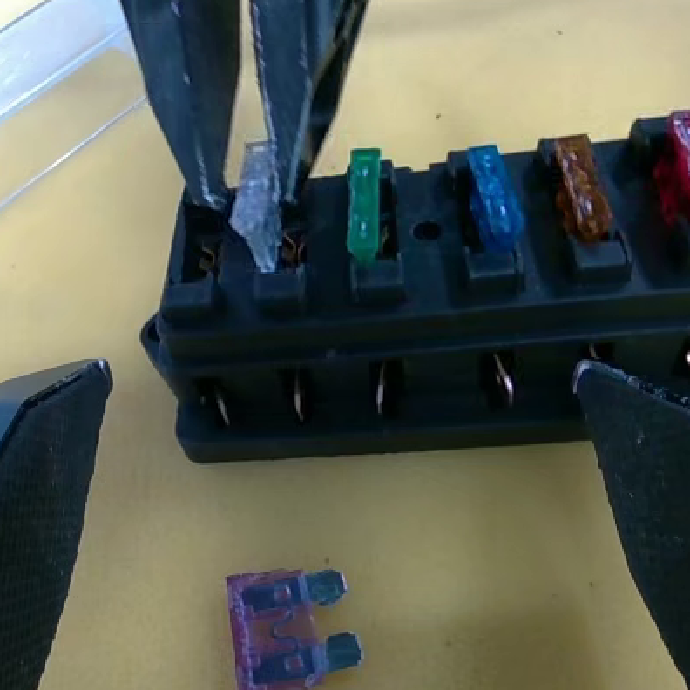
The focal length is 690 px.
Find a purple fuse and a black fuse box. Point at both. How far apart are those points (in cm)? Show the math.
Purple fuse: pixel (283, 661), depth: about 10.0 cm
Black fuse box: pixel (441, 345), depth: about 10.6 cm
Offset across the image: about 5.2 cm
Depth offset = 10.6 - 10.0 = 0.6 cm
Straight-line distance = sqrt(offset across the image^2 + depth offset^2) = sqrt(5.2^2 + 0.6^2) = 5.2 cm
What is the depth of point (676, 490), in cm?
7.6
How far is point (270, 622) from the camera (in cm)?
10.4
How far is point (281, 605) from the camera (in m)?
0.105
